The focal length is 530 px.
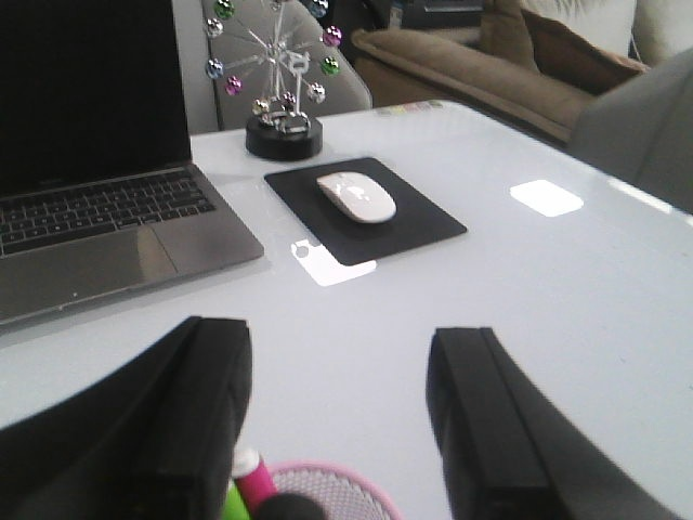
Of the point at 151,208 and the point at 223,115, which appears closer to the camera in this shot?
the point at 151,208

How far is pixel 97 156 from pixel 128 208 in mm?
85

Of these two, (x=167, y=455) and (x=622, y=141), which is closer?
(x=167, y=455)

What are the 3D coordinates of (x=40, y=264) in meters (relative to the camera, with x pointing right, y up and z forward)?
(-0.271, -0.025, 0.472)

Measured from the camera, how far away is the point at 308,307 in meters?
0.472

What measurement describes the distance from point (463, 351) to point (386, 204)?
0.487 metres

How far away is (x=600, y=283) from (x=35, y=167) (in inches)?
23.60

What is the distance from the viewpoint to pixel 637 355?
0.461 m

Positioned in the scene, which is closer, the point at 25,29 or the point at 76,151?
the point at 25,29

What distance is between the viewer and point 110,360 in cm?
40.4

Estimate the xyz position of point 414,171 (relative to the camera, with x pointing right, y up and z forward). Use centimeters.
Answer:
(8.9, 8.6, 71.0)

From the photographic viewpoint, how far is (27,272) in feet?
1.518

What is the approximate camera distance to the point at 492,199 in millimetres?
664

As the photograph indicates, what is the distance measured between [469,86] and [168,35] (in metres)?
0.937

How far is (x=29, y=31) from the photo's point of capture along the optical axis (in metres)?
0.515

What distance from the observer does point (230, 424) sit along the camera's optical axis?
0.094 m

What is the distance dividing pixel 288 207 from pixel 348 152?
0.173m

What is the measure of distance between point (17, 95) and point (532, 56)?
1143 millimetres

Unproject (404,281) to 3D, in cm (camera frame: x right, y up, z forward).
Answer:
(5.5, -4.4, 51.5)

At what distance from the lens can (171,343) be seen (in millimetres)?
100

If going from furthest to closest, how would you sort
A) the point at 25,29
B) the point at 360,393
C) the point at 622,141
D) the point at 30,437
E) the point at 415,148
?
the point at 622,141, the point at 415,148, the point at 25,29, the point at 360,393, the point at 30,437

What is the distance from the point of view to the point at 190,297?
469 millimetres

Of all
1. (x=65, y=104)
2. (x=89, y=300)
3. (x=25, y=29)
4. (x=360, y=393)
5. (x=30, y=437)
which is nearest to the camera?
(x=30, y=437)
